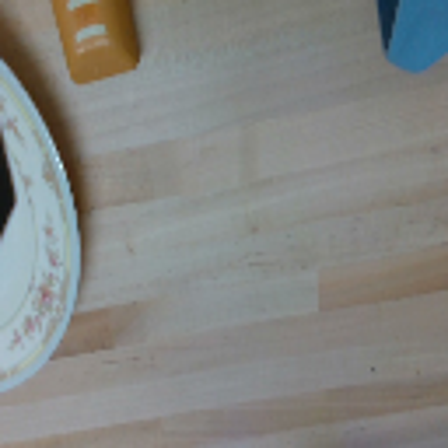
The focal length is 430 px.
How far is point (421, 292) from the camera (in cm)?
37.8
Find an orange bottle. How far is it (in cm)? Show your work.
Pixel: (99, 36)
Endpoints: (63, 43), (130, 26)
Size in the image = sqrt((130 - 63)^2 + (43 - 26)^2) = 69 px
True size: about 4.6 cm
Distance from the camera = focal length * true size / size in the image = 430 * 4.6 / 69 = 28.7 cm
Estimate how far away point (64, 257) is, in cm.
35.6
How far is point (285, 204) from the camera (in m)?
0.352
